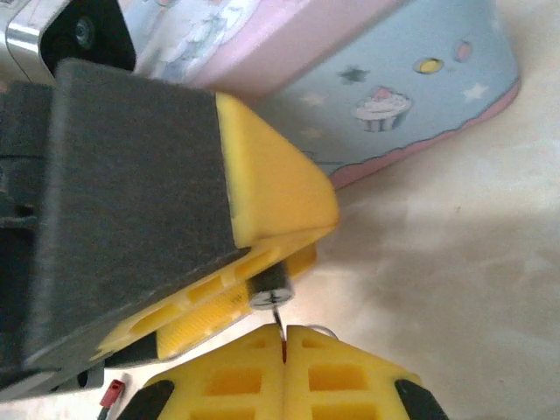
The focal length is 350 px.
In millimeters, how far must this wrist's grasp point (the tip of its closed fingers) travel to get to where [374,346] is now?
38

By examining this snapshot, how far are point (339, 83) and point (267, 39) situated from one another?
0.023 metres

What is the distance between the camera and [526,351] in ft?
0.285

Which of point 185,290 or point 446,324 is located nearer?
point 185,290

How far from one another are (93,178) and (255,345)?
0.163 feet

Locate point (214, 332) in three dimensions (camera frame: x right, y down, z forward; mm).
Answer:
(-23, 42, 121)

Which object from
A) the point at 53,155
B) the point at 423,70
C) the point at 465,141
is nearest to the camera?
the point at 53,155

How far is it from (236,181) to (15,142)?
0.045 metres

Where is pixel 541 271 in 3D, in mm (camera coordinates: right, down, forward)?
(69, 15, 90)

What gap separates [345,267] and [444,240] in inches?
1.47

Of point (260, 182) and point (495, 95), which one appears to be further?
point (495, 95)

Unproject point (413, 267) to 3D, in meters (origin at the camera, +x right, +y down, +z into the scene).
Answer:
(0.044, 0.018, 0.114)

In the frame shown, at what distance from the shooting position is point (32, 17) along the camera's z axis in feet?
0.332

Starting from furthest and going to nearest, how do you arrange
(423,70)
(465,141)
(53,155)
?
(465,141) → (423,70) → (53,155)

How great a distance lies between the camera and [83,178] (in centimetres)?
6.0

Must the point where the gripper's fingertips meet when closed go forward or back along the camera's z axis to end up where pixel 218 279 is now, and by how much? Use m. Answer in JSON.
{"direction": "back", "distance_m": 0.020}

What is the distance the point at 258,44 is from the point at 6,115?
5.5cm

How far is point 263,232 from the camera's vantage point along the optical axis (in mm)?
65

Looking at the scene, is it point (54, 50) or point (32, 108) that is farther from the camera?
point (54, 50)

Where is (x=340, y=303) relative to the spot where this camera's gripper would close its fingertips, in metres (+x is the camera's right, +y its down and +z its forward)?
(0.022, -0.002, 0.035)

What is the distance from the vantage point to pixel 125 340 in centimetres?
7.2

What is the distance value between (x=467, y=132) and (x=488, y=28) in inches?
1.49

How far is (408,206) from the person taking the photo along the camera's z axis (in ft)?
0.401

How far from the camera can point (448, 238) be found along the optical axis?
109 mm

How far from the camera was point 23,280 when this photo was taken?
0.065m

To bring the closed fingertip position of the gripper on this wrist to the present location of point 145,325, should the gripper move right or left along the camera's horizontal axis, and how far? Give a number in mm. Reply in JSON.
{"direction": "left", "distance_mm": 29}

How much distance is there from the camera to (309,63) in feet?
0.275
